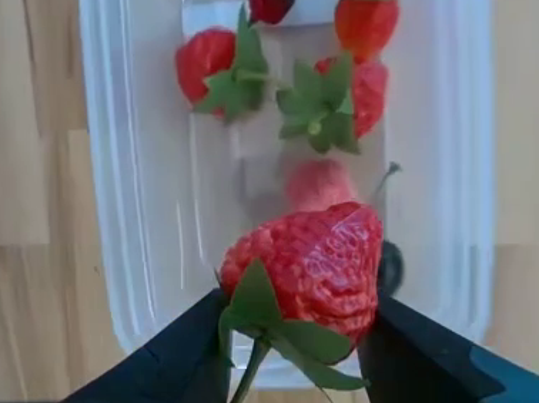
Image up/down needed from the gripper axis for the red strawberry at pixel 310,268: Up
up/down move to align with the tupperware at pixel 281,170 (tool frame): Up: 9 mm
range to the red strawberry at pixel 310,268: 82 mm
